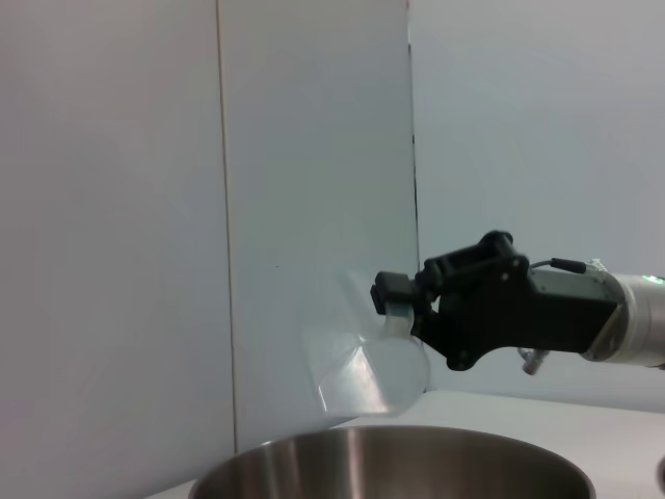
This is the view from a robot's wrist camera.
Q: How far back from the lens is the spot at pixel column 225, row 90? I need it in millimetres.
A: 701 mm.
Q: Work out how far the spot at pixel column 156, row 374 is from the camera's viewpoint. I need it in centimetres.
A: 61.3 cm.
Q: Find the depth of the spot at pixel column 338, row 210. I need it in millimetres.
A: 846 mm.
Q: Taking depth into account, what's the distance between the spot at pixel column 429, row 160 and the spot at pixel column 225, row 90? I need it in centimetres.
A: 39.7 cm.
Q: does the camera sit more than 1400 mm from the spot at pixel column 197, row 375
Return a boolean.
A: False
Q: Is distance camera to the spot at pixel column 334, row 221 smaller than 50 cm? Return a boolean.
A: False
